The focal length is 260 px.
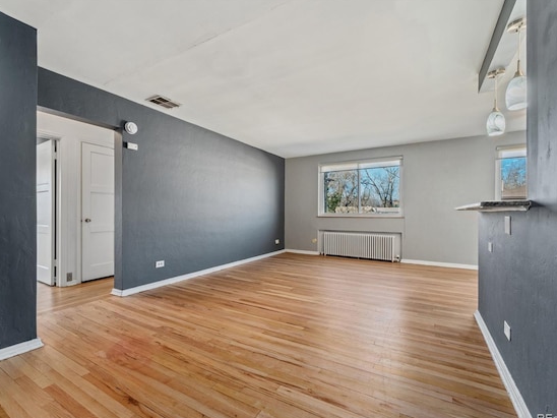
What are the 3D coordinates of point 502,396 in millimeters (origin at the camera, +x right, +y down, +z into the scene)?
(1365, 1139, 1593)

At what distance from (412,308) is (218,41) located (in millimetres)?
3450

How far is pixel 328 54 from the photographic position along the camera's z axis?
251 cm

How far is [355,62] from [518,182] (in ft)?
14.8

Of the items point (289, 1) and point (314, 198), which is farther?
point (314, 198)

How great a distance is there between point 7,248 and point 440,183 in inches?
259

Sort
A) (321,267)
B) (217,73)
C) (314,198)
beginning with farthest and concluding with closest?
(314,198) → (321,267) → (217,73)

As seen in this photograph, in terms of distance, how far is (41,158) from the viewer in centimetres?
412

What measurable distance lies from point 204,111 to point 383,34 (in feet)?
8.70

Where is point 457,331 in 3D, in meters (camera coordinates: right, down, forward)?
(1.69, 1.15, 2.46)

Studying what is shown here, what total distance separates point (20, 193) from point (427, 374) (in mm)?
3412

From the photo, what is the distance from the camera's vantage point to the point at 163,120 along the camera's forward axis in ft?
13.2

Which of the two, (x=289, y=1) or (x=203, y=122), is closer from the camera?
(x=289, y=1)

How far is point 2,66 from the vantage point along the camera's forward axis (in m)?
2.07

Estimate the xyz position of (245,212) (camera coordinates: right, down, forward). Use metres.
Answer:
(-0.74, 0.07, 5.84)

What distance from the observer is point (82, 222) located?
4.17 metres

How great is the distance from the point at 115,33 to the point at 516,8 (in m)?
3.02

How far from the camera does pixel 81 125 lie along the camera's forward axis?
13.7 ft

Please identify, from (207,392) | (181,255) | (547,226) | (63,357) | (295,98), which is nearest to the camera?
(547,226)

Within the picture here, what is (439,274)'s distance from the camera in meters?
4.75

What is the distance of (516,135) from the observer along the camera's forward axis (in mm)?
4897

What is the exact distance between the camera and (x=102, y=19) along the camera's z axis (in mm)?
2108

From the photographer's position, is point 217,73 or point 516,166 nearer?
point 217,73
